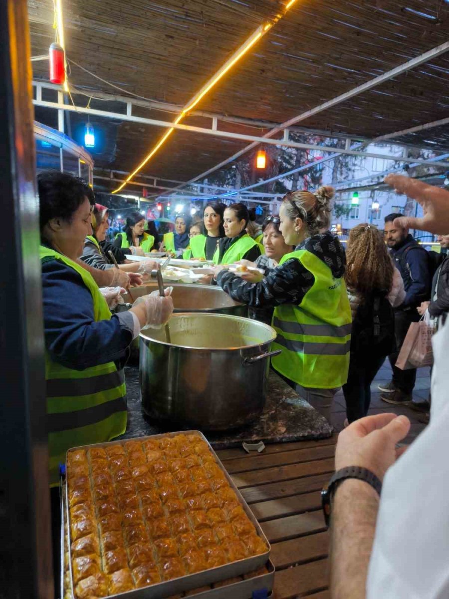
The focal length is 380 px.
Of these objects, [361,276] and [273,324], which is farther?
[361,276]

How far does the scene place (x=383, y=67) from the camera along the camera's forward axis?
4.42 meters

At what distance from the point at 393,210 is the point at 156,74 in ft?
41.1

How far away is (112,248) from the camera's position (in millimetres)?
4461

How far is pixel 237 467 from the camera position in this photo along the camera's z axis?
1.32 m

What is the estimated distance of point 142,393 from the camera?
153 centimetres

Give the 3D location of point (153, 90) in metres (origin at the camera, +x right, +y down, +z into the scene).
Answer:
(-1.02, -3.01, 5.46)

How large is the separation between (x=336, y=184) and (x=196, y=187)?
754 centimetres

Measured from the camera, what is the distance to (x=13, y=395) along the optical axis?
42cm

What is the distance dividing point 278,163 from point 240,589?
2085 cm

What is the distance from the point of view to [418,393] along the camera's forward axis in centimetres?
480

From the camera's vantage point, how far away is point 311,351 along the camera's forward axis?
241 cm

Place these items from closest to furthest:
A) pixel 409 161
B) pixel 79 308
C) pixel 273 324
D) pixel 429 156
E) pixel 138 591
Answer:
pixel 138 591, pixel 79 308, pixel 273 324, pixel 409 161, pixel 429 156

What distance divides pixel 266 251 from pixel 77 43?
3.23 m

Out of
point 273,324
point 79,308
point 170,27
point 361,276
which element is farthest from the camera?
point 170,27

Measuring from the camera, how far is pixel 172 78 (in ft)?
16.3

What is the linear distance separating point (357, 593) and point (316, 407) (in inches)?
84.5

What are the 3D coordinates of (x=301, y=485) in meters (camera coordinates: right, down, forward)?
(0.25, 0.61, 1.23)

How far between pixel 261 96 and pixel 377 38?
1.95m

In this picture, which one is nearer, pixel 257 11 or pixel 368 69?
pixel 257 11

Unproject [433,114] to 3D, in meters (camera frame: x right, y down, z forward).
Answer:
(3.21, -2.84, 5.82)

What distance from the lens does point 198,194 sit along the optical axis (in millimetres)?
16516

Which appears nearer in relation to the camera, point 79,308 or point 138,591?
point 138,591
